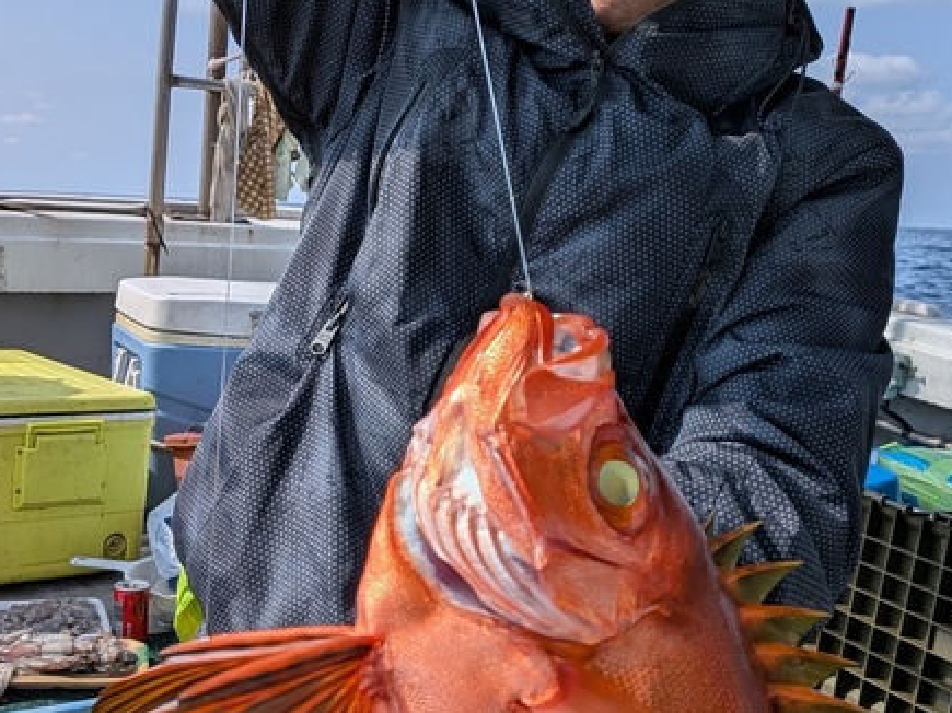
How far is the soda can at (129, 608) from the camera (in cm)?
245.0
